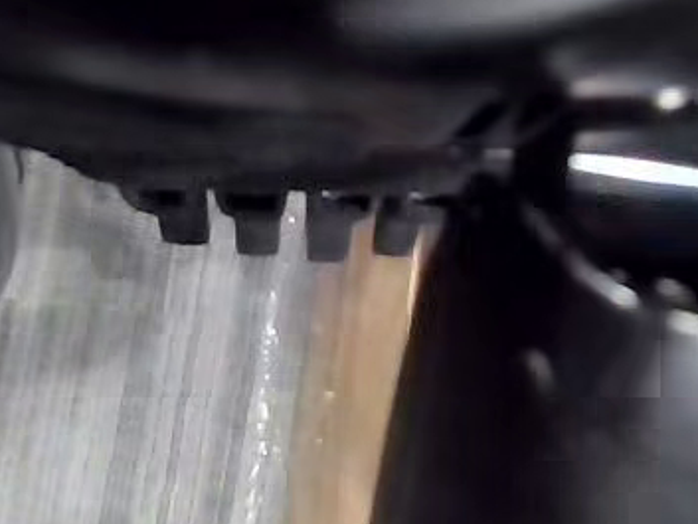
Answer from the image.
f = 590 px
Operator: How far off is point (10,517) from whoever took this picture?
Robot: approx. 56.5 cm
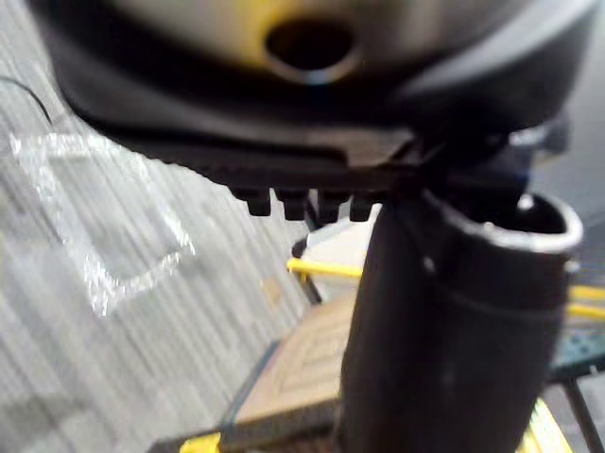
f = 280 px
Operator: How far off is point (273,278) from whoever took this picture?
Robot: approx. 148.6 cm
